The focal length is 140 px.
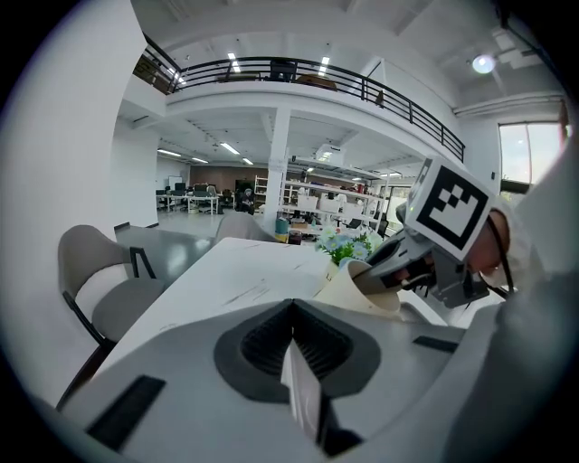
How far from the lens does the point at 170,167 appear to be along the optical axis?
14.693ft

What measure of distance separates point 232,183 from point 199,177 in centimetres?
162.5

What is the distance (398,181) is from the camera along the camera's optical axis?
4.577 m

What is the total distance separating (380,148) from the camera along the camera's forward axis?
2929mm

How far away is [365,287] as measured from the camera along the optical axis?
15.7cm

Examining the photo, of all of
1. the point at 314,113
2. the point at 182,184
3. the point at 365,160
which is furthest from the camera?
the point at 182,184

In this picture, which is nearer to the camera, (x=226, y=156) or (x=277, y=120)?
(x=277, y=120)

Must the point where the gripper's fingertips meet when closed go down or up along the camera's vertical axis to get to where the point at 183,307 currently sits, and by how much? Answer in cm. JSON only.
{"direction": "down", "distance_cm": 10.3}

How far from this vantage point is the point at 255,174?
531.1 cm

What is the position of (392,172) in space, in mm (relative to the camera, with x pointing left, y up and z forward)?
(-3734, 2084, 3954)

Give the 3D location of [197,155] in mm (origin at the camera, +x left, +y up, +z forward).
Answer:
(3671, 3076, 4539)

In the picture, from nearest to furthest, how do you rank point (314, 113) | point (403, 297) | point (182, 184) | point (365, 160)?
point (403, 297) < point (314, 113) < point (365, 160) < point (182, 184)

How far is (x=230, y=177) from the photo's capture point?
5.328 metres

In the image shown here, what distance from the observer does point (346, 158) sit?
4318 millimetres

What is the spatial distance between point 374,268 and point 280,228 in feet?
6.567

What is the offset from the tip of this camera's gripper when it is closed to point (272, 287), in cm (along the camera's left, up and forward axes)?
(4.6, -9.1, 21.8)

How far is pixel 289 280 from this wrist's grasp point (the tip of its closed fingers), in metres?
0.267

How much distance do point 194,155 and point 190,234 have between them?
3.936 meters

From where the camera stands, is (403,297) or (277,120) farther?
(277,120)

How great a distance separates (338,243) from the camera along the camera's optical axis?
0.953 ft

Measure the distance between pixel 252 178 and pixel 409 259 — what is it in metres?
5.936

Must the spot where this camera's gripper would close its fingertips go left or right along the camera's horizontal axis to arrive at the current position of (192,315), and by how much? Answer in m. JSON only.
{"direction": "left", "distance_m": 0.190}

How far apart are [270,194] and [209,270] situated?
192.5 centimetres

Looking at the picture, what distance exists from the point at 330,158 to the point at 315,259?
7.438 feet

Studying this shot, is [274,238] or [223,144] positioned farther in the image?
[223,144]

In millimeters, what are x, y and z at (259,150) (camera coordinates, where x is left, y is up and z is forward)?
(1102, 3086, 4756)

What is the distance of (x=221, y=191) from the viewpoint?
5.457 meters
